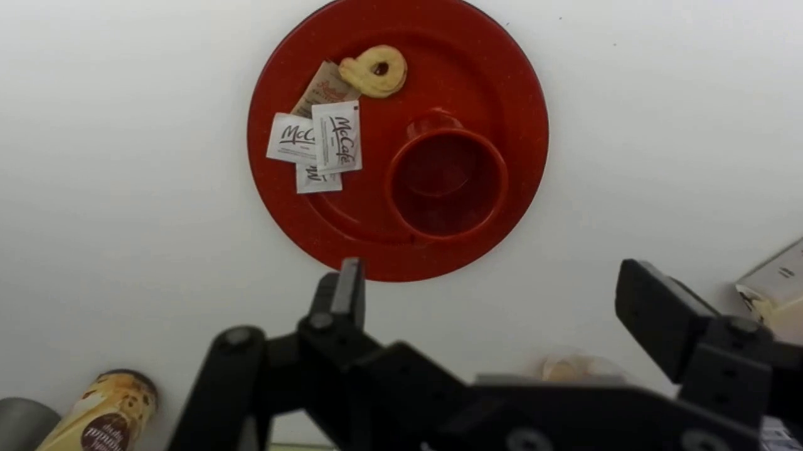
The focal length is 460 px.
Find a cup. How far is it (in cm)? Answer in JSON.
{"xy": [447, 171], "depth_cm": 41.9}
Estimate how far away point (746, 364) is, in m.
0.09
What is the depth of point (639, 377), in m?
0.53
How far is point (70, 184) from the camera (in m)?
0.43
